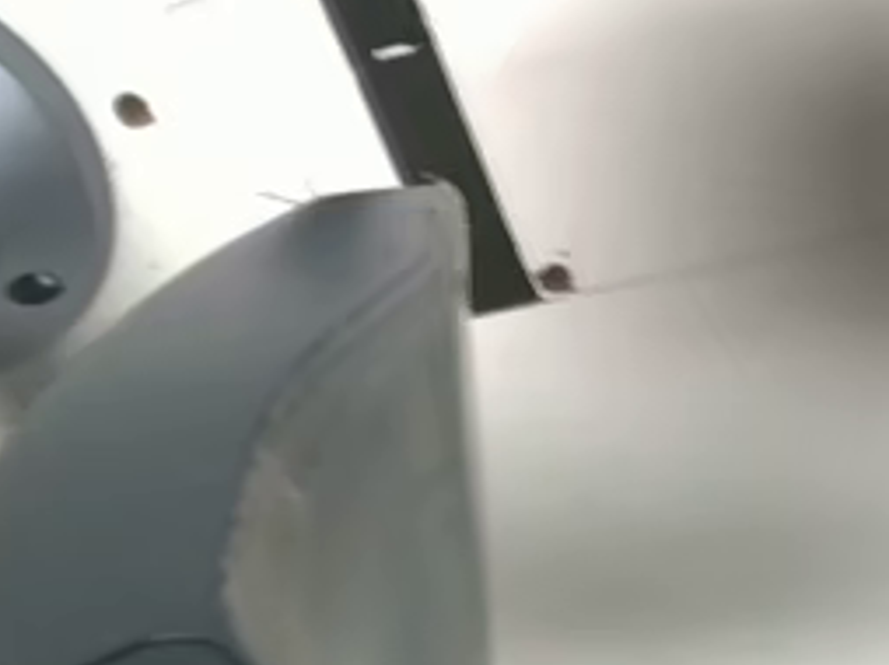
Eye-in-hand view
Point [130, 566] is 21.6 centimetres above the table.
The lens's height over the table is 26.9 centimetres.
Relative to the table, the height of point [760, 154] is 0.0 centimetres.
